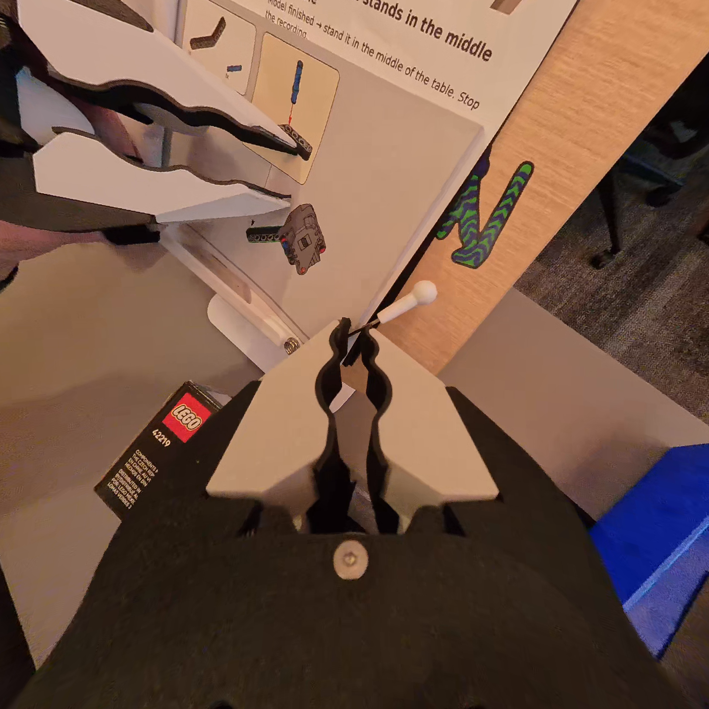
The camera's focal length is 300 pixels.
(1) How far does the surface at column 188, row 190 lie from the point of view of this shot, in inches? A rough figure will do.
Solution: 5
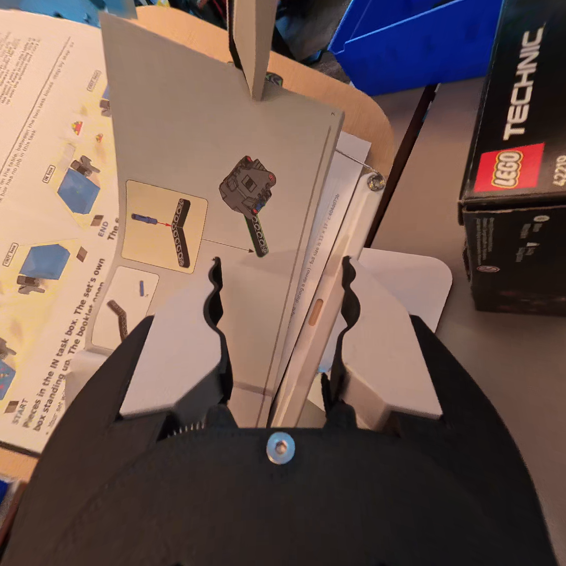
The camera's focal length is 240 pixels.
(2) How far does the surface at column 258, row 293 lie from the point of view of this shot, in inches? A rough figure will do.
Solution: 6
